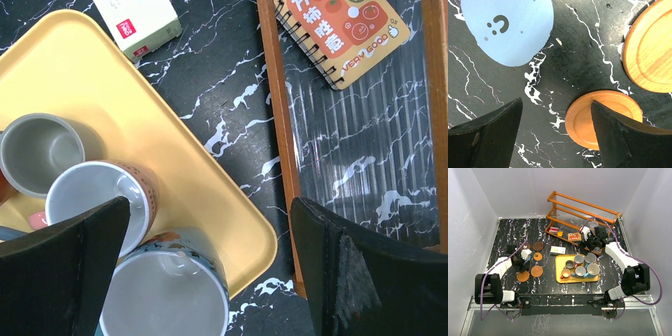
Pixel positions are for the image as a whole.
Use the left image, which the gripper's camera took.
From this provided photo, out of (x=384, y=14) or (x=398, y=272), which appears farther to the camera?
(x=384, y=14)

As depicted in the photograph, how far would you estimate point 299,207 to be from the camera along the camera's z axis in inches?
5.30

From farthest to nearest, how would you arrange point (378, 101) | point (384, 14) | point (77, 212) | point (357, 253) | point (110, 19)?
1. point (378, 101)
2. point (384, 14)
3. point (110, 19)
4. point (77, 212)
5. point (357, 253)

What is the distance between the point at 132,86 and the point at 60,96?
6.8 cm

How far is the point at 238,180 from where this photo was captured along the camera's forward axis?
27.2 centimetres

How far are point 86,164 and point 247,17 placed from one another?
195 millimetres

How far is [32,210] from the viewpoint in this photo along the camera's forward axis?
0.869 feet

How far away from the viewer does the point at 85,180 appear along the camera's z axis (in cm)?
19.7

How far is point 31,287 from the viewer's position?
70 millimetres

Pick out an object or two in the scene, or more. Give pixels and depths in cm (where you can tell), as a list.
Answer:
- blue patterned cup (164,295): 23.1 cm
- orange-brown cup (98,202)

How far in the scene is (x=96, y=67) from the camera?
253mm

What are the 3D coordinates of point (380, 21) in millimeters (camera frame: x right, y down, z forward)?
(137, -131, 241)

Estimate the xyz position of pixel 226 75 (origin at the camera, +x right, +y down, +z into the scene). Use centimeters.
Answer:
(0.3, -9.1, 26.1)

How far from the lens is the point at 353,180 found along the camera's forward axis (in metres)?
0.274

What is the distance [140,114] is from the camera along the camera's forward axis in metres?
0.260

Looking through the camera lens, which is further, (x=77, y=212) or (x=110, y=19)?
(x=110, y=19)

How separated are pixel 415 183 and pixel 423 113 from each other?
0.069 m

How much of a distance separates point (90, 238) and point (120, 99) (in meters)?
0.187
